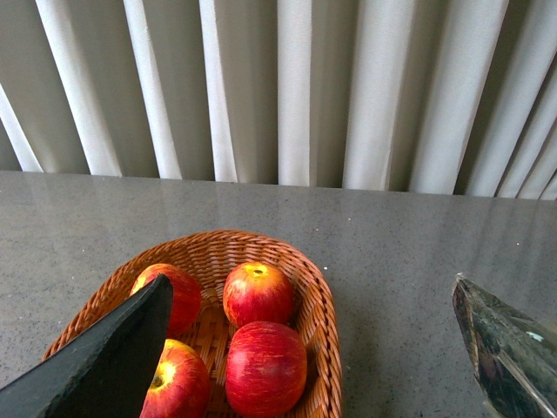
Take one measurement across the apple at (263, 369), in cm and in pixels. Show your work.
Actual size ≈ 6.2 cm
Opposite edges: (225, 369), (306, 369)
Size in the image = 306 − 225 = 81 px
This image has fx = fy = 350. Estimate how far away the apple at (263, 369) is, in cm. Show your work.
Distance from the camera = focal length × actual size ÷ size in the image = 350 × 6.2 ÷ 81 = 26.8 cm
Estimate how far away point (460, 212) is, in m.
0.619
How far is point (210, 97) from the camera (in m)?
0.610
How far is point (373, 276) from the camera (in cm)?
47.1
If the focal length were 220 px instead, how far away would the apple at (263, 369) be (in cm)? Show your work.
Distance from the camera = focal length × actual size ÷ size in the image = 220 × 6.2 ÷ 81 = 16.8 cm
